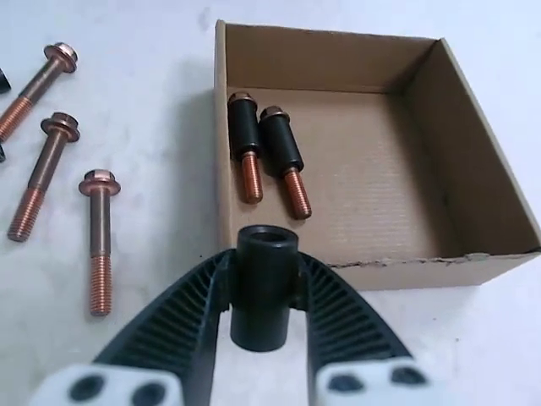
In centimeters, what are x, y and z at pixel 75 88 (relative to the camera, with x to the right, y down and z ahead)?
(-13.1, -7.4, 24.7)

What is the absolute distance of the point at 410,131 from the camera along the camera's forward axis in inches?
10.63

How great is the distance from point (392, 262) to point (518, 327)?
3.99 inches

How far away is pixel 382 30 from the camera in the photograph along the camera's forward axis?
1.093ft

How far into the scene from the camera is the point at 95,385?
0.236ft

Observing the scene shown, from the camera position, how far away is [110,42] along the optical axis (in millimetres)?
274

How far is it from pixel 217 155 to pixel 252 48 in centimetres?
8.3

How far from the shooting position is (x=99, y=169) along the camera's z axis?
0.668 feet

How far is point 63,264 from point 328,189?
0.15m

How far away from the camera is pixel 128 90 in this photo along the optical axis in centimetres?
25.3

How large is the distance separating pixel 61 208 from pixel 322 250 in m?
0.14

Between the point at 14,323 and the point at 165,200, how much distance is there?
3.54 inches

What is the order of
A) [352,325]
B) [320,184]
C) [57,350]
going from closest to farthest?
[352,325]
[57,350]
[320,184]

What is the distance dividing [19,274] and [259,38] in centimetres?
18.3

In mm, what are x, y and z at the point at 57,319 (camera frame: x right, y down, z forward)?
(-102, 54, 177)

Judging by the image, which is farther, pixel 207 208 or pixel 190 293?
pixel 207 208

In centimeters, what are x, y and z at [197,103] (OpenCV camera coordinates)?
(-5.4, -6.7, 25.6)

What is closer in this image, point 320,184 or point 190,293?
point 190,293

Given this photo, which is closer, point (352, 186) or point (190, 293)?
point (190, 293)

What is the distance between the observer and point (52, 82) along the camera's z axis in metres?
0.24

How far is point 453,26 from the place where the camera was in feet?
1.17

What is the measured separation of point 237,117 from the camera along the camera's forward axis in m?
0.23

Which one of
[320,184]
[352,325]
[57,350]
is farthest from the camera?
[320,184]
